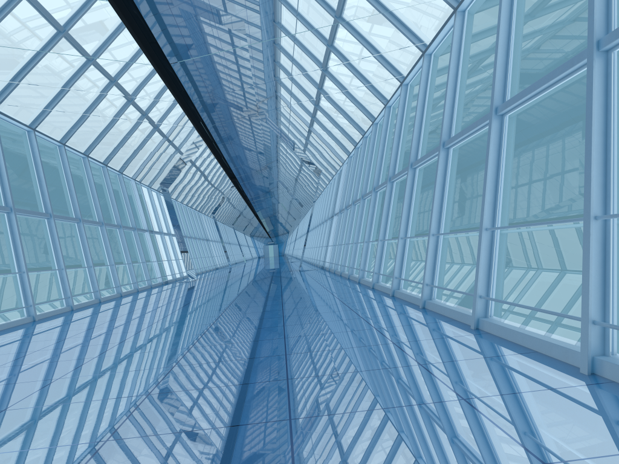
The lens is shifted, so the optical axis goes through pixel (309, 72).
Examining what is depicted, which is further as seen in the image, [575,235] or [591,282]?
[575,235]

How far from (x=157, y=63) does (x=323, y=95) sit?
455cm

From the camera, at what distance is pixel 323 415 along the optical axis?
2.90 meters

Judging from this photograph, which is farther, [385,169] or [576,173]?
[576,173]

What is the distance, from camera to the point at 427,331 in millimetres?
5237

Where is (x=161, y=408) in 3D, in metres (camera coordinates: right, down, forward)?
(-0.96, 2.19, 3.34)

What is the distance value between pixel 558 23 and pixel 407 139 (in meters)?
23.2

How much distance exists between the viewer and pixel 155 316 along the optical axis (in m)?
8.98

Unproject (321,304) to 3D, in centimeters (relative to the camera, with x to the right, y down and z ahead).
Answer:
(21, 390, 862)

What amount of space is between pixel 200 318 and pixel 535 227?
89.9ft

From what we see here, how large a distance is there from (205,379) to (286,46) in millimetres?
4854

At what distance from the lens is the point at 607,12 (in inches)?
163

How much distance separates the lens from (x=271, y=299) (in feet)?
33.4

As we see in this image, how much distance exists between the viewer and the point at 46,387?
13.9ft

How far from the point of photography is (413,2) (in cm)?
772

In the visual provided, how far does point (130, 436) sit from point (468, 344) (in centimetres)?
290

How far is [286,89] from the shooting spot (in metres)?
10.1

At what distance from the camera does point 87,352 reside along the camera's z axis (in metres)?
5.81

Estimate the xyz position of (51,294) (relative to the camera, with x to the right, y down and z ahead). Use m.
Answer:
(-13.82, 11.87, 27.37)

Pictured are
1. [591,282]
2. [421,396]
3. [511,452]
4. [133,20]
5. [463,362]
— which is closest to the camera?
[511,452]

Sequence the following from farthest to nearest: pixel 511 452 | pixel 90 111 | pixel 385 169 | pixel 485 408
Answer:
pixel 385 169 > pixel 90 111 > pixel 485 408 > pixel 511 452

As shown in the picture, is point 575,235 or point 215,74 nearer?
point 215,74

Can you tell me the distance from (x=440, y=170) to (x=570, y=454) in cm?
561
